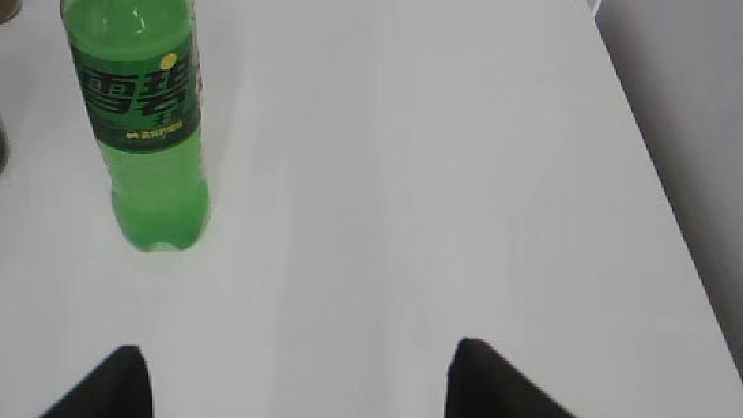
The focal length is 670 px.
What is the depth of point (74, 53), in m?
0.30
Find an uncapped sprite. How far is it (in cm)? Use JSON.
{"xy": [146, 119], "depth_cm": 32.3}
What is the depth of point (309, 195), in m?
0.45
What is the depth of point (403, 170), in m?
0.47
